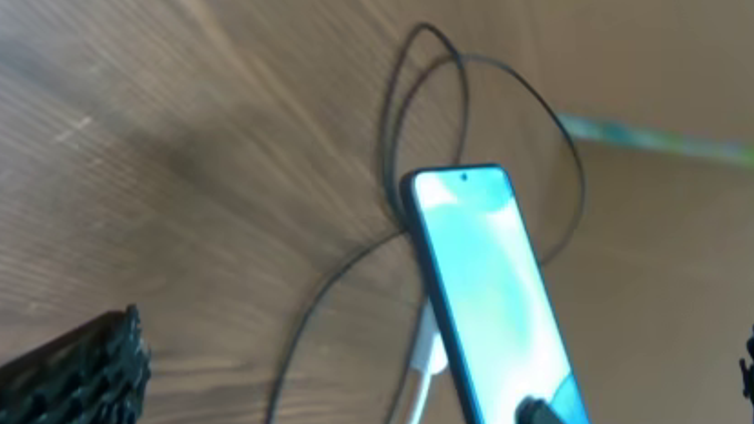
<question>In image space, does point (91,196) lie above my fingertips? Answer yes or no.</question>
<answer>Yes.</answer>
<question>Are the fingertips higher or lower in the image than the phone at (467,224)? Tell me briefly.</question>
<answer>In the image, the fingertips appear lower than the phone at (467,224).</answer>
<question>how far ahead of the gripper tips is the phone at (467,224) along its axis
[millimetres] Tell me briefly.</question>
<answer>Something like 137 millimetres.</answer>
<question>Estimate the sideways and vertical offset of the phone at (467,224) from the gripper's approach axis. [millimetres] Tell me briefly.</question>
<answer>Go 16 millimetres to the right and 71 millimetres down.</answer>
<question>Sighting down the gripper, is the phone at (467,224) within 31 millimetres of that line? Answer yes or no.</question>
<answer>no</answer>
